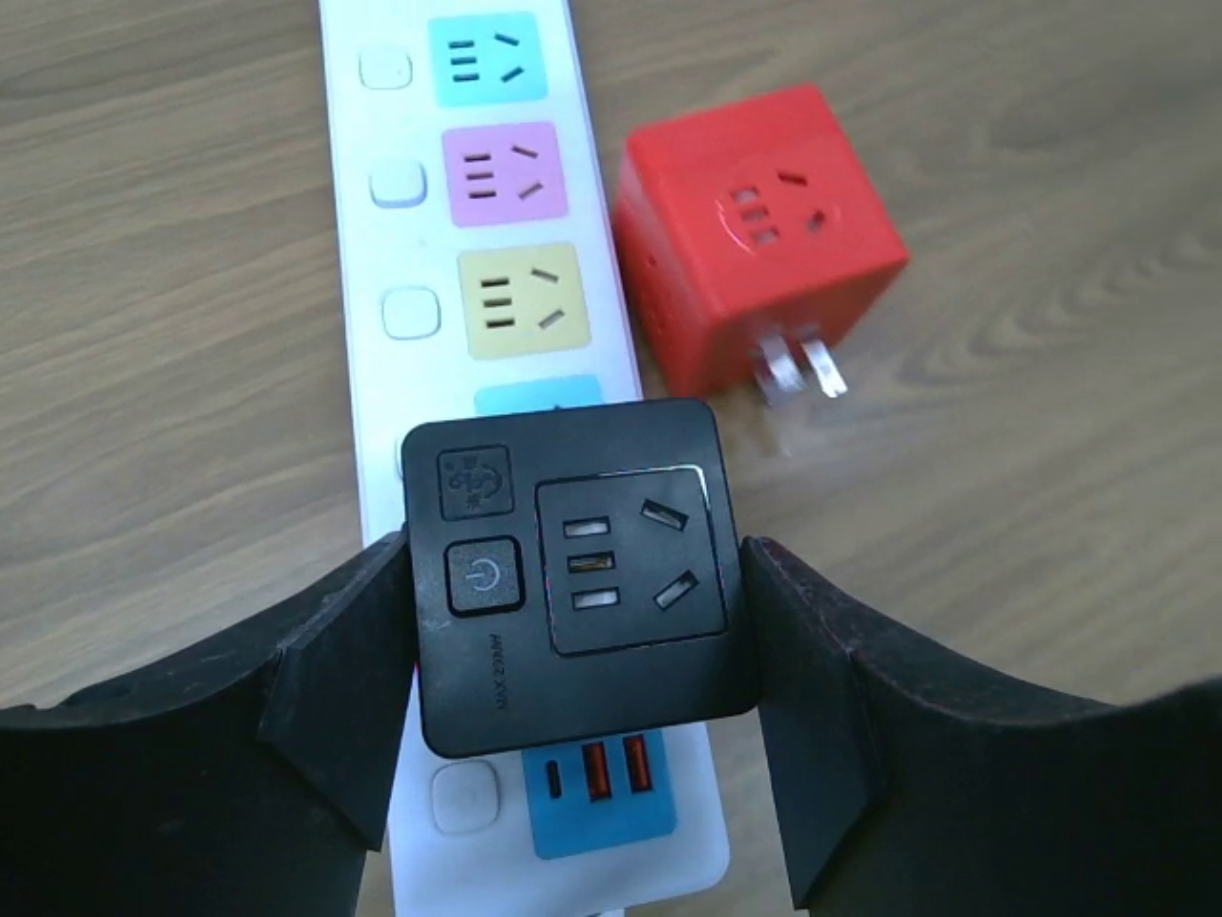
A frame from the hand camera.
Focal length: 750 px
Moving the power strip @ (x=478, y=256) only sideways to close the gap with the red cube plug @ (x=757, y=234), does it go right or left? right
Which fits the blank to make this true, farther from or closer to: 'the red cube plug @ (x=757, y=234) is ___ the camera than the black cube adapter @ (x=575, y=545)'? farther from
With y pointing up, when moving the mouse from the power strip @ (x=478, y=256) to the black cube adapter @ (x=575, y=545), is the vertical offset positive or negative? negative
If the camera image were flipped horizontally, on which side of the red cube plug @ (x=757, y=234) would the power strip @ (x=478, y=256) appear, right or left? right
